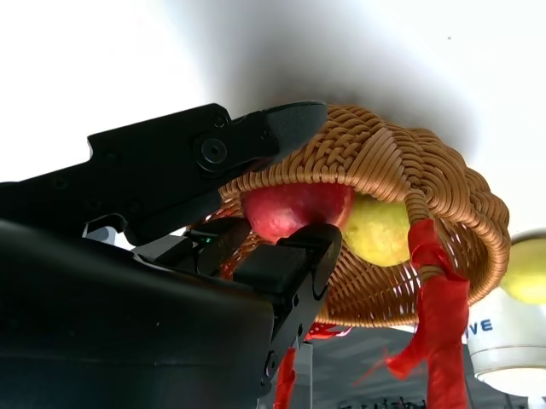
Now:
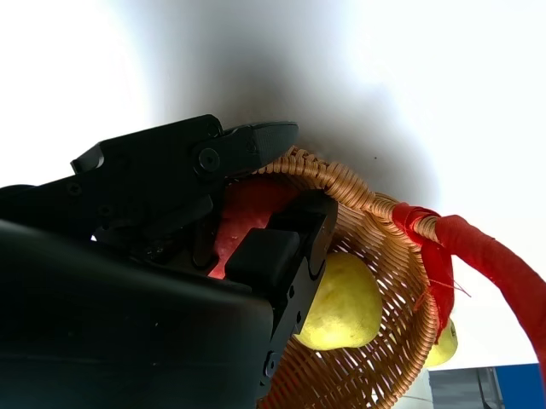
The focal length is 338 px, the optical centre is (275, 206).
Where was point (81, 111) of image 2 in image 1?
[124, 70]
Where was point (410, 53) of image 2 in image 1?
out of view
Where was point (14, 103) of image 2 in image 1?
[65, 78]
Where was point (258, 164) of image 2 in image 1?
on the gripper
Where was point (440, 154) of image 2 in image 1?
[502, 23]
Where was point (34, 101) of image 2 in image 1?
[82, 71]
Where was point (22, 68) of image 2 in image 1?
[67, 34]
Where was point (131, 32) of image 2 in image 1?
out of view
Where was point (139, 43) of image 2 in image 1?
out of view
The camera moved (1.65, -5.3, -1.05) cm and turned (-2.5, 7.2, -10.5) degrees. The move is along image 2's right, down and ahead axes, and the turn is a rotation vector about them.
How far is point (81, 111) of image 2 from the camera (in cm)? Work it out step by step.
In image 1: (124, 70)
Lens distortion: small
Without the rotation = (124, 70) rotated by (2.5, -7.2, 10.5) degrees = (98, 12)
Shift in y = 12 - 111 = -99 px
Pixels from centre = 12 - 206 = -194 px
Depth = (focal length * move down - pixels from centre * move ahead) / shift = (338 * (-5.3) - (-194) * (-1.05)) / (-99) = (-1791.4 - 203.7) / (-99) = -1995.1 / (-99) = 20.2 cm
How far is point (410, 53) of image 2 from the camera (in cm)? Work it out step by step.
In image 1: out of view, so can't triangulate
Estimated depth: about 15.1 cm
